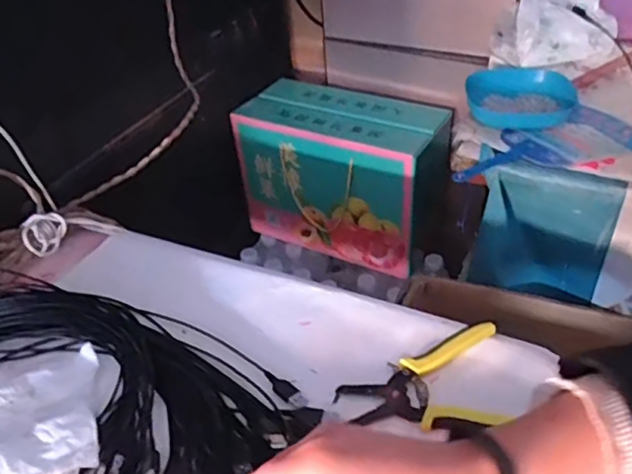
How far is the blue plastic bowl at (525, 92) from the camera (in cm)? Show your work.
Edge pixels: (465, 96), (578, 99)
True span ≈ 14.9 cm
Span in the image = √((578 − 465)² + (99 − 96)²) = 113 px
Focal length ≈ 590 px
Distance = focal length × true span ÷ span in the image = 590 × 14.9 ÷ 113 = 77.8 cm
